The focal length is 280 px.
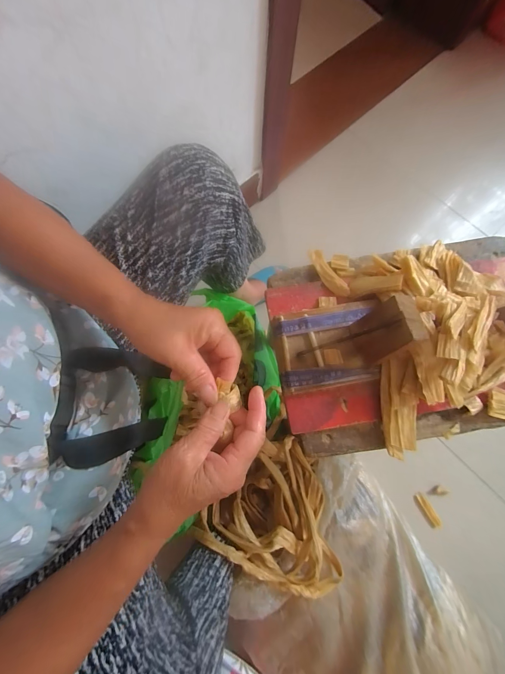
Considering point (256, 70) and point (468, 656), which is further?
point (256, 70)

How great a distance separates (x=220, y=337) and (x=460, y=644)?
0.662m

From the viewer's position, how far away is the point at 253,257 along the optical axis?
0.596 metres

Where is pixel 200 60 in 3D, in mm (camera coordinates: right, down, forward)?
(-86, -454, 456)

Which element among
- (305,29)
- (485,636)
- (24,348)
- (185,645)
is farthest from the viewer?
(305,29)

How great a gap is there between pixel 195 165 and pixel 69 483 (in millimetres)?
369

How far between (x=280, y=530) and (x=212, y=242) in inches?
18.88

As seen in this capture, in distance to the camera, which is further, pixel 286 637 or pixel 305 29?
pixel 305 29

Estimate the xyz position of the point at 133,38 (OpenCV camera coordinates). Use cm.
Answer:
(-15.6, -39.0, 36.2)

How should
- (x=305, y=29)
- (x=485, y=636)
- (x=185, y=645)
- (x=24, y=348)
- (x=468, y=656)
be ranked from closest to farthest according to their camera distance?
(x=24, y=348) < (x=185, y=645) < (x=468, y=656) < (x=485, y=636) < (x=305, y=29)

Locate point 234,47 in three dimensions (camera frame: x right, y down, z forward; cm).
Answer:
(-3.2, -51.2, 49.1)

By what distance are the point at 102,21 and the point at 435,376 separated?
1.787ft

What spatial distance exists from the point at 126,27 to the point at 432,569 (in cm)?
99.2

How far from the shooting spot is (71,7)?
1.001 feet

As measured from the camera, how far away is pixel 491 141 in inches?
35.79

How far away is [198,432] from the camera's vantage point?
231 mm

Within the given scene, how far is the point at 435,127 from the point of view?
961 millimetres

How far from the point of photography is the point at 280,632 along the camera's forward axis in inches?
20.34

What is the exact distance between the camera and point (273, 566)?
46.0cm

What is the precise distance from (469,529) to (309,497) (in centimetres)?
50.0

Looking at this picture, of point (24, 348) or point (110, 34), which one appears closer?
point (24, 348)

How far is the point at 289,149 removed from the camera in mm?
816

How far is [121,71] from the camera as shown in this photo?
377 mm
